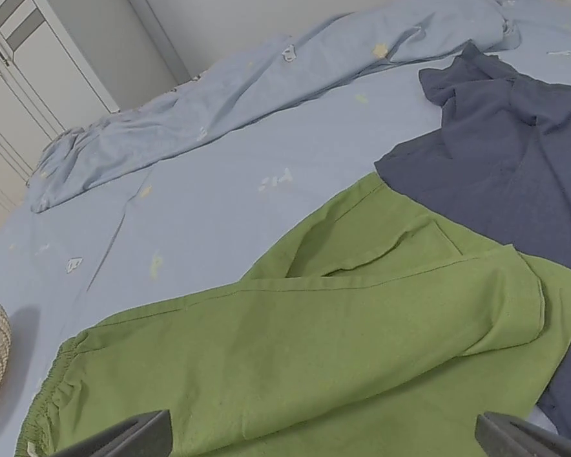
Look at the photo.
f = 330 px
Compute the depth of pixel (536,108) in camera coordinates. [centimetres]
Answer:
31.7
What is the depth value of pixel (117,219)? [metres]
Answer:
0.600
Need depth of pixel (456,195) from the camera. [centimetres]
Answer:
30.4
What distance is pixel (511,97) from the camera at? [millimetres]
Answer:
343
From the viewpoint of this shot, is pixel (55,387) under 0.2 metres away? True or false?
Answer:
False.
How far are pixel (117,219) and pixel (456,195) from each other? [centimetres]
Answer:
56.8
